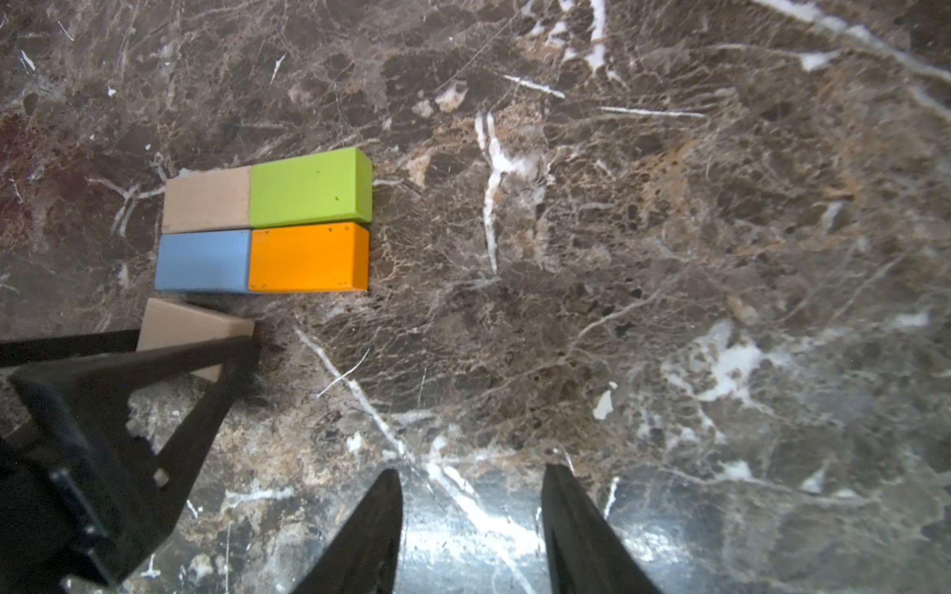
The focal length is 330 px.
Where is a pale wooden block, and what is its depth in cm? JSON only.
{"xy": [206, 199], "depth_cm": 17.5}
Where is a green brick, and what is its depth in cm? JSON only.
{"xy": [315, 188], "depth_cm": 15.8}
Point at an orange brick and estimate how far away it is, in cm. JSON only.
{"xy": [312, 258], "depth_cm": 15.6}
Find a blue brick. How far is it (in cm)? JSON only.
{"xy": [203, 261], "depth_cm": 17.1}
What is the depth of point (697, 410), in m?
0.125
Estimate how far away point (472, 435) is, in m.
0.145
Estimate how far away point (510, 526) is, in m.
0.137
